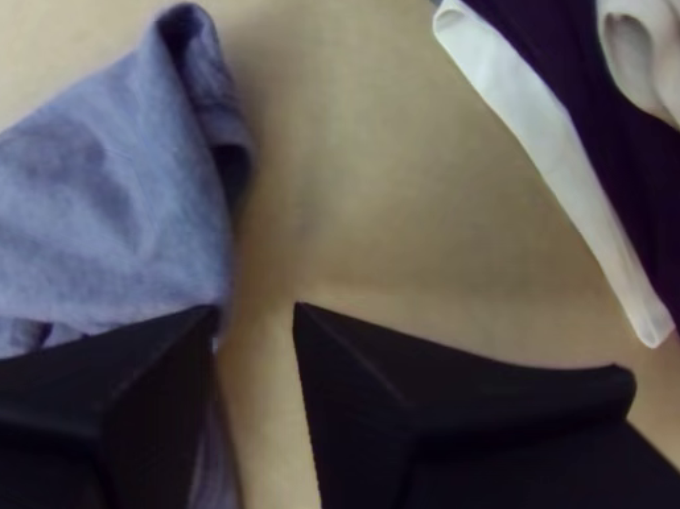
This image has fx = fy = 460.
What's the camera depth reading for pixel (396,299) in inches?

About 5.4 inches from the camera.

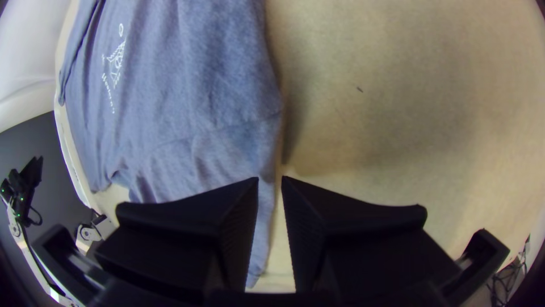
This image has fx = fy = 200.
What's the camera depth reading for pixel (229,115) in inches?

About 4.3 inches from the camera.

